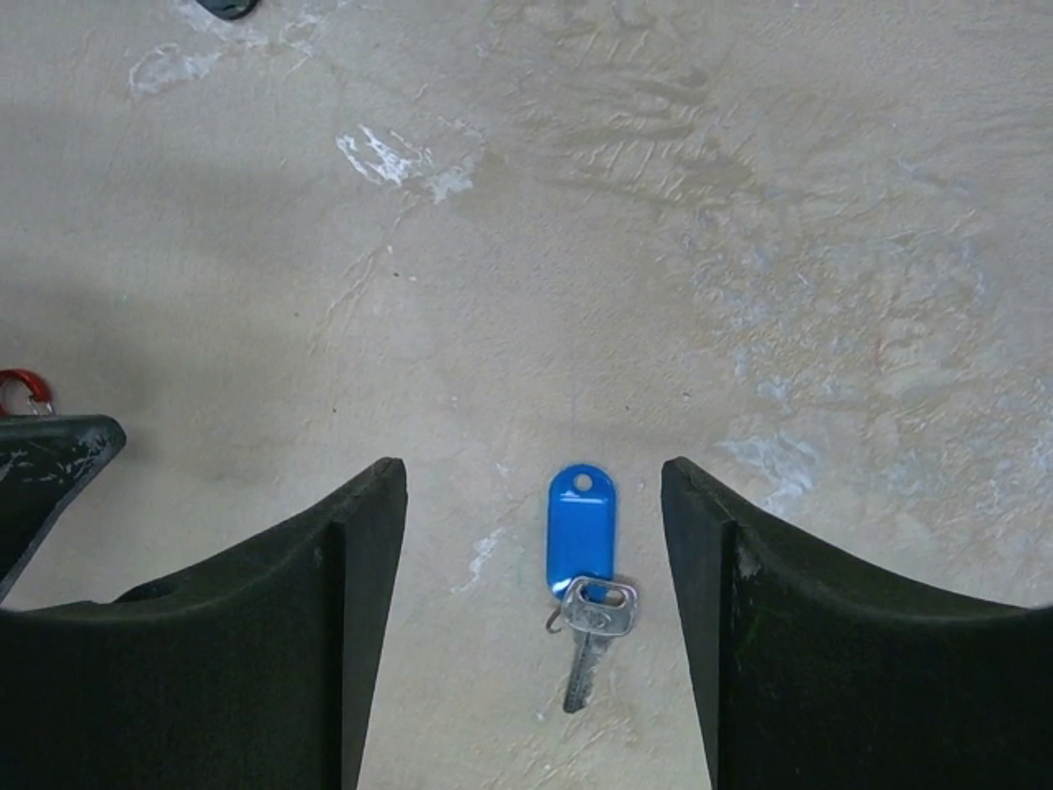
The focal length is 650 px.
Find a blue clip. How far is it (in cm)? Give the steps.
Position in the image: (583, 494)
Opposite edges: (580, 575), (583, 465)
Size in pixels = √((583 − 580)² + (575 − 465)²) = 110 px
Real size ≈ 3.7 cm
Depth = focal length × real size / size in pixels = 650 × 3.7 / 110 = 21.9 cm
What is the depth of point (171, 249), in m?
0.217
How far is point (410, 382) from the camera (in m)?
0.214
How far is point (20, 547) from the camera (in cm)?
17.8
